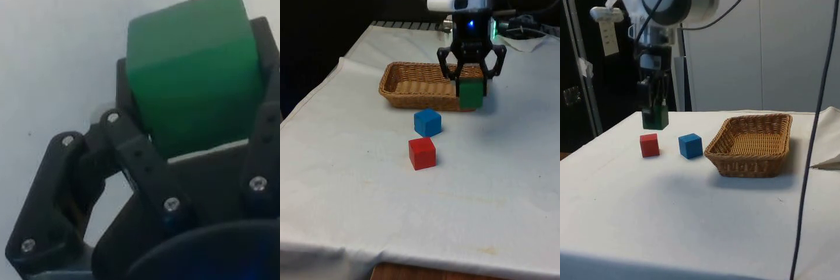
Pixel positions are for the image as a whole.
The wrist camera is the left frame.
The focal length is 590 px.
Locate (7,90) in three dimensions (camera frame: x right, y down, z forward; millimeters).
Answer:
(-97, -36, 430)

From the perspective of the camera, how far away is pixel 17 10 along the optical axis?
396mm

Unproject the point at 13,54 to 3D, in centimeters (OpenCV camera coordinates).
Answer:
(-8.8, -6.0, 41.3)

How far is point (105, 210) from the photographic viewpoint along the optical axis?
0.484m

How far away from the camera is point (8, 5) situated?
39.5cm

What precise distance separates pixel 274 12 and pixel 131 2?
0.301 feet

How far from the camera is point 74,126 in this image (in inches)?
17.39

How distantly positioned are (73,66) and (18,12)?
0.052 meters

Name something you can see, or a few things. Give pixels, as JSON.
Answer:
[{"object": "green block", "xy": [194, 82]}]

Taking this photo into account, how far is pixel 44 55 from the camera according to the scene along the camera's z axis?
41.2 centimetres

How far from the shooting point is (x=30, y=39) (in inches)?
16.01

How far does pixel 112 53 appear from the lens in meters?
0.407

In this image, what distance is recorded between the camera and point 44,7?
39.3 centimetres
